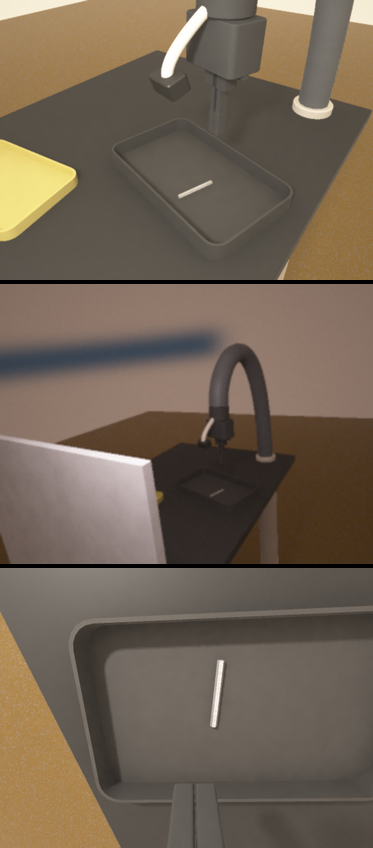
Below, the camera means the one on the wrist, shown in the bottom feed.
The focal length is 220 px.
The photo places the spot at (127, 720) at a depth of nine inches.
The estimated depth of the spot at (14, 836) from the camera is fifty-six inches.
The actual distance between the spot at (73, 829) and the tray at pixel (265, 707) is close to sixty-four inches.
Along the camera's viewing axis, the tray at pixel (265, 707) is nine inches out.
